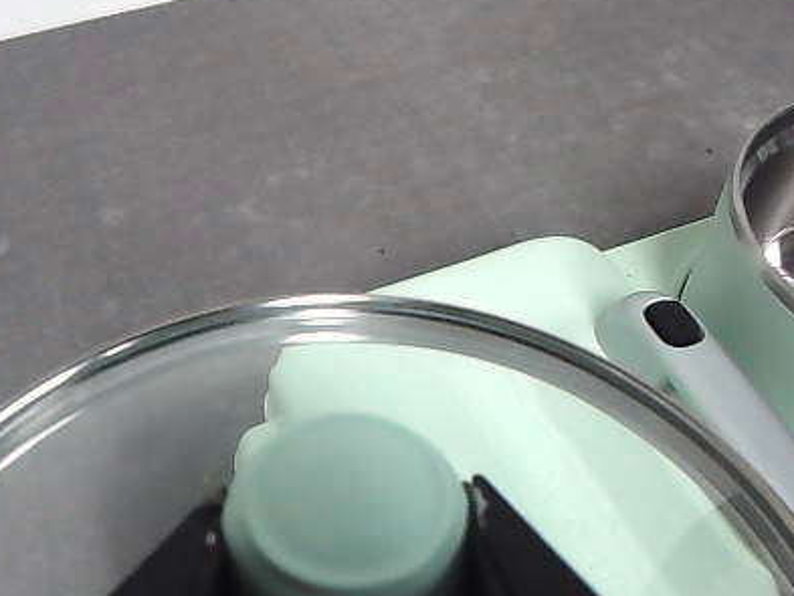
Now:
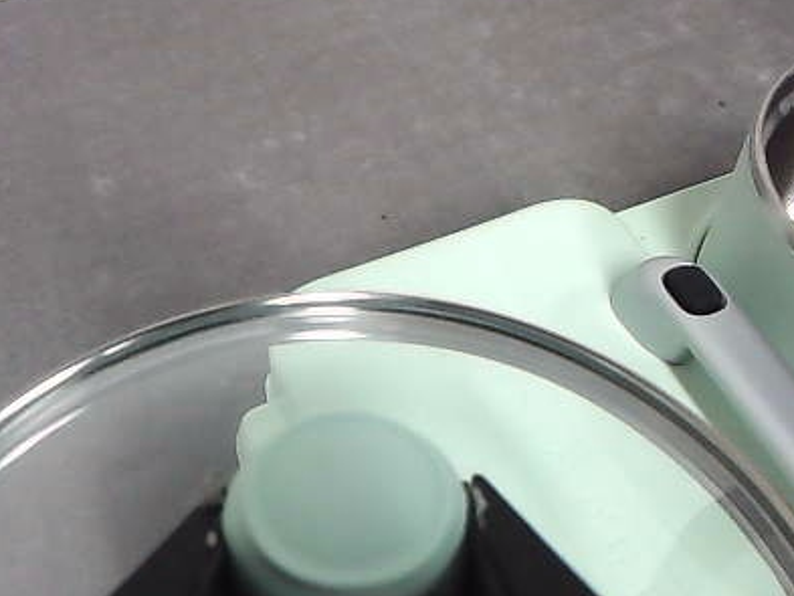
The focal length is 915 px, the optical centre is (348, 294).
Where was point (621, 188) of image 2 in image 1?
[611, 228]
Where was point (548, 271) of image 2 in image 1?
[537, 304]
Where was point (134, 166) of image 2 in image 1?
[142, 198]
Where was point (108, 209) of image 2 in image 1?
[116, 238]
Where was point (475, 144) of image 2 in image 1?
[471, 184]
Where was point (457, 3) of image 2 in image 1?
[456, 49]
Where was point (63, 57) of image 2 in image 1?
[77, 93]
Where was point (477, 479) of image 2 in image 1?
on the gripper
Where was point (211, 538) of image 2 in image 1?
on the gripper
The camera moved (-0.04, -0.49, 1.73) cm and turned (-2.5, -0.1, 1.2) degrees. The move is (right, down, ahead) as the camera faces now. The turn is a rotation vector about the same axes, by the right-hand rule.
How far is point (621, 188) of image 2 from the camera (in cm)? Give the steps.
In image 1: (611, 228)
Lens distortion: small
Corrected for the turn = (611, 228) rotated by (2.5, 0.1, -1.2) degrees = (612, 182)
Shift in x = 612 - 621 = -9 px, too small to triangulate
Depth ~ 52.2 cm
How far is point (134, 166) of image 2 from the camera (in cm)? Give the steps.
In image 1: (142, 198)
Lens distortion: small
Corrected for the turn = (142, 198) rotated by (2.5, 0.1, -1.2) degrees = (140, 162)
Shift in x = 140 - 134 = 6 px, too small to triangulate
Depth ~ 54.2 cm
